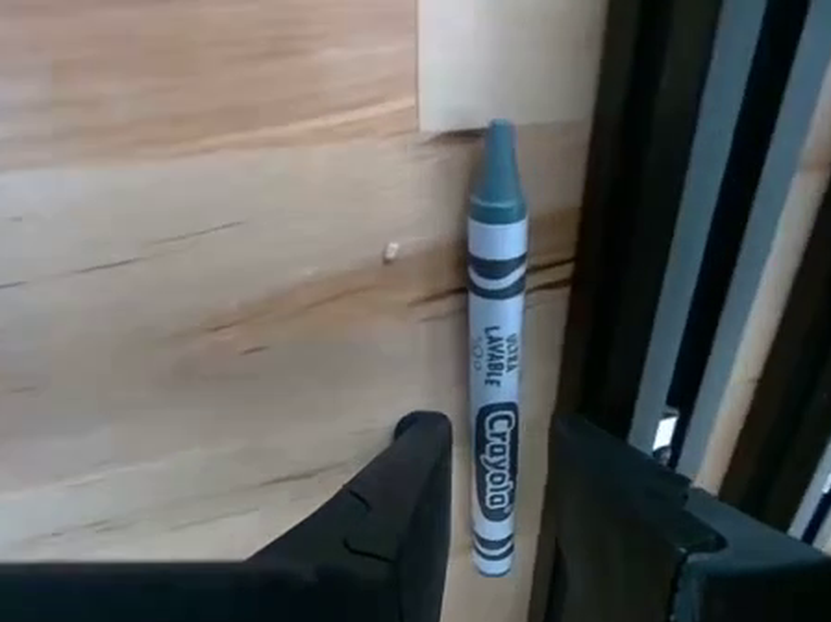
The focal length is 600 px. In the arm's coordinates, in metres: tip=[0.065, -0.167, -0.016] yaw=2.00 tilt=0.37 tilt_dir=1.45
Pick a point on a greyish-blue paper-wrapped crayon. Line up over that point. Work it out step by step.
Greyish-blue paper-wrapped crayon: at (496, 200)
Going straight down, the gripper lands at: (505, 435)
Error right in the picture ≈ -0.007 m
Error up in the picture ≈ 0.047 m
Picture right, in the arm's axes = (cos(yaw), sin(yaw)) = (cos(2.00), sin(2.00)) = (-0.416, 0.909)
Picture up, in the arm's axes = (-sin(yaw), cos(yaw)) = (-0.909, -0.416)
Move = error right · picture right + error up · picture up = -0.007 · (-0.416, 0.909) + 0.047 · (-0.909, -0.416) = (-0.040, -0.026) m
New position = tip + move = (0.065, -0.167) + (-0.040, -0.026) = (0.025, -0.193) m
Distance to move = √((-0.040)² + (-0.026)²) = 0.048 m
Already lined up (within 0.02 m)? 0.048 ≥ 0.02, so no
